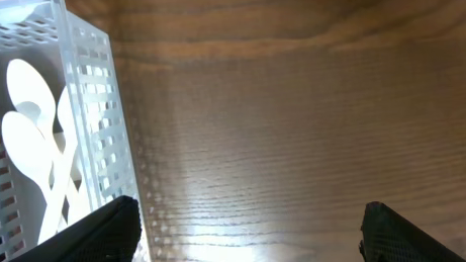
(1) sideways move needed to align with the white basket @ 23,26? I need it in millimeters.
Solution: From here, 163mm to the left.
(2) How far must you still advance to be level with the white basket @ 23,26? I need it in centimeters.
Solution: The white basket @ 23,26 is 16.3cm ahead.
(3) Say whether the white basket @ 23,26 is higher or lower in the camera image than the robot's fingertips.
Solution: The white basket @ 23,26 is higher in the camera image.
